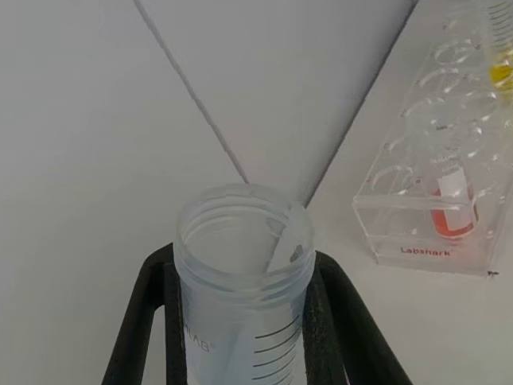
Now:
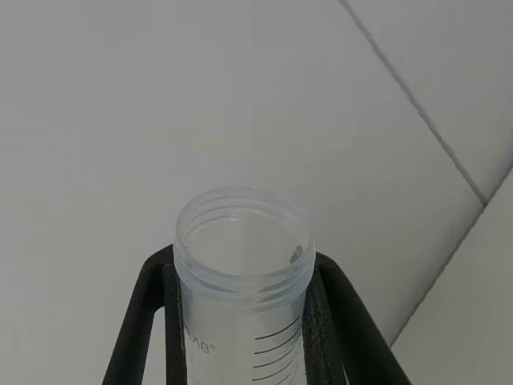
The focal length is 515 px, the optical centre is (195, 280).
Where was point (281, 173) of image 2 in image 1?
[97, 209]
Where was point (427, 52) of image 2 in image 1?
[233, 98]
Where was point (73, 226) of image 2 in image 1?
out of view
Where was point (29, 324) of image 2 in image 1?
out of view
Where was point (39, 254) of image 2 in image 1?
out of view
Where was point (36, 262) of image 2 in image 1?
out of view
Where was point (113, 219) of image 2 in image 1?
out of view
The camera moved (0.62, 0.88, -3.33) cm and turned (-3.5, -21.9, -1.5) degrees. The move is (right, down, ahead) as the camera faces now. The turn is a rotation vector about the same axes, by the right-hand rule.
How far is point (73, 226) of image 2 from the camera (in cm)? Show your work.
Match in image 1: out of view, so can't triangulate
Estimated depth ≈ 32.6 cm
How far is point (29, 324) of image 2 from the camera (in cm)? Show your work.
Match in image 1: out of view, so can't triangulate
Estimated depth ≈ 32.3 cm
